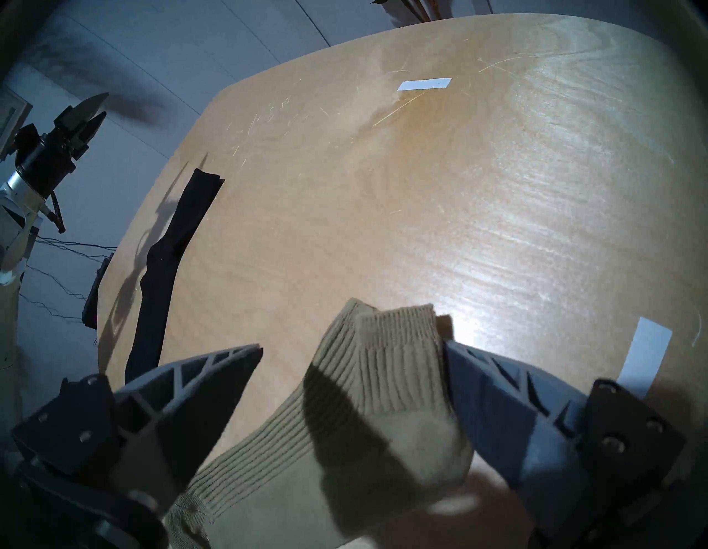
Between the white tape strip at pixel (424, 85) and the spot at pixel (369, 357), the one that comes first in depth is the spot at pixel (369, 357).
Looking through the camera, the spot at pixel (439, 294) is about 12.4 centimeters away.
The estimated depth of the spot at pixel (465, 118) from the camera is 15.4 centimeters.
In camera coordinates, the spot at pixel (114, 378) has a depth of 31.3 centimeters.
From the viewpoint of this photo, the spot at pixel (246, 342) is 18.6 centimeters away.
The spot at pixel (543, 354) sits 9.2 centimeters from the camera.
